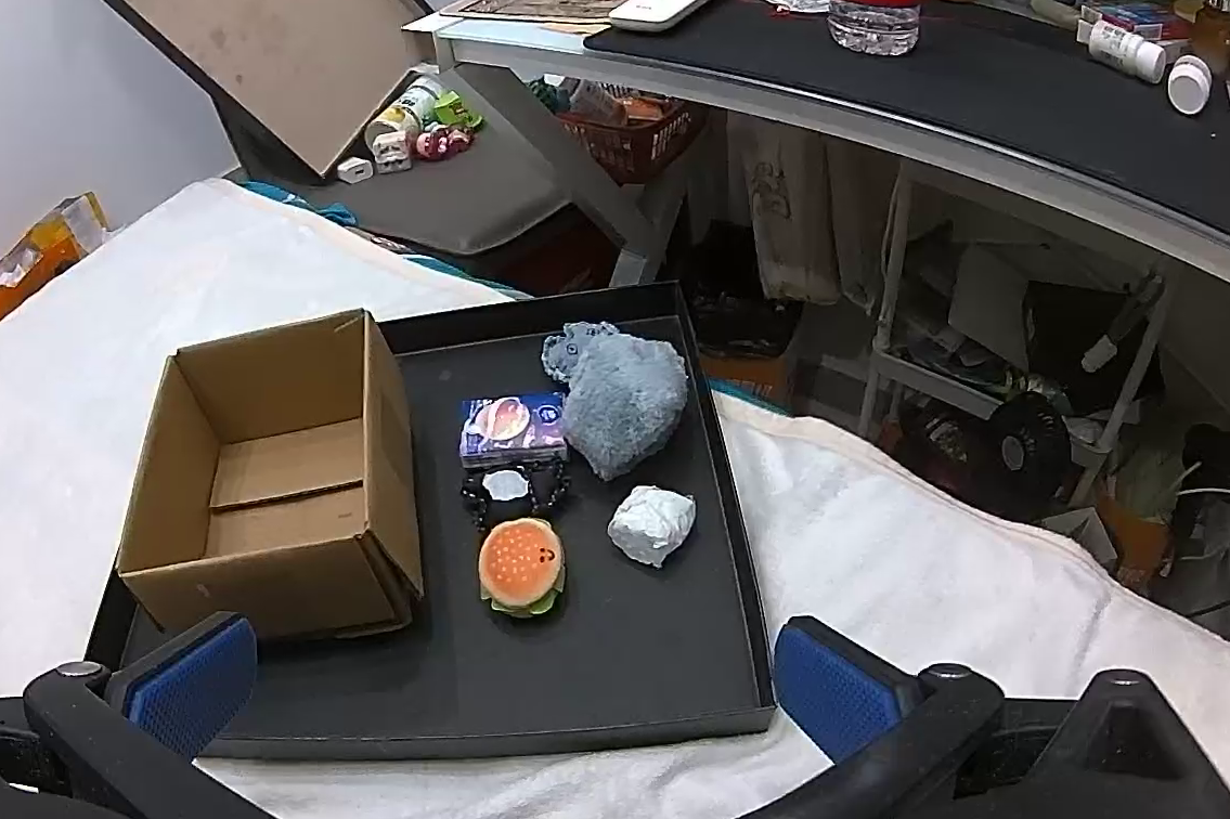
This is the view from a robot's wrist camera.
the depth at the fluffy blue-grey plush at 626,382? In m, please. 0.458m.
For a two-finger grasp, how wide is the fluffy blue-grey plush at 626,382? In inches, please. 2.6in.
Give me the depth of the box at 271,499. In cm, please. 52.0cm.
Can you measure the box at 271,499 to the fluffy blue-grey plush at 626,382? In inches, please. 9.7in.
